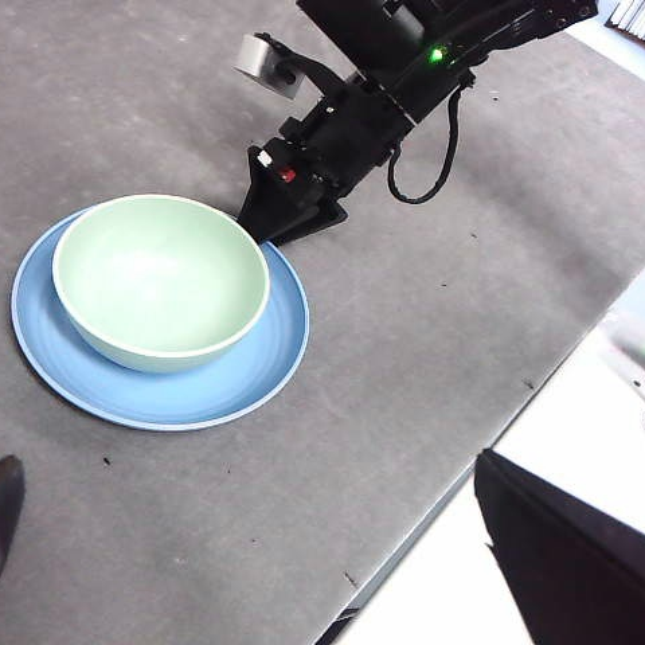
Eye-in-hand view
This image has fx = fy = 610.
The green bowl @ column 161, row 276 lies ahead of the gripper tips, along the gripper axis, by 32.7 cm.
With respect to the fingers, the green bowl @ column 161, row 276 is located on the left.
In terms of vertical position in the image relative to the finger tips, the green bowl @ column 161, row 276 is further up.
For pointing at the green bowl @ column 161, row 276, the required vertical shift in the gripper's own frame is down.
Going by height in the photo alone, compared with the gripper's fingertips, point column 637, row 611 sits lower.
